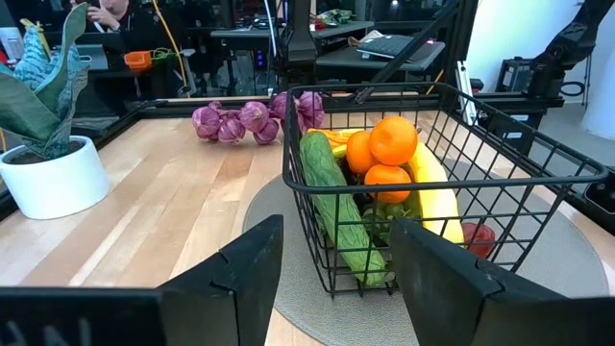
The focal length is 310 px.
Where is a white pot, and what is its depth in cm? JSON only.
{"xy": [56, 186], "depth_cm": 36.7}
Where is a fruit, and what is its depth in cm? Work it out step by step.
Location: (394, 135)
Edges: (369, 140), (417, 140)
Size in the image = 417 - 369 = 48 px
True size ≈ 4.4 cm
Distance from the camera = focal length · true size / size in the image = 310 · 4.4 / 48 = 28.4 cm
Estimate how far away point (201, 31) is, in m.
2.719
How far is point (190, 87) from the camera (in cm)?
247.1
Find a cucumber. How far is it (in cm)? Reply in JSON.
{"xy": [323, 173], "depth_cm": 30.5}
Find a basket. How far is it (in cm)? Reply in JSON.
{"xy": [498, 206], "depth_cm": 37.8}
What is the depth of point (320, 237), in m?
0.314
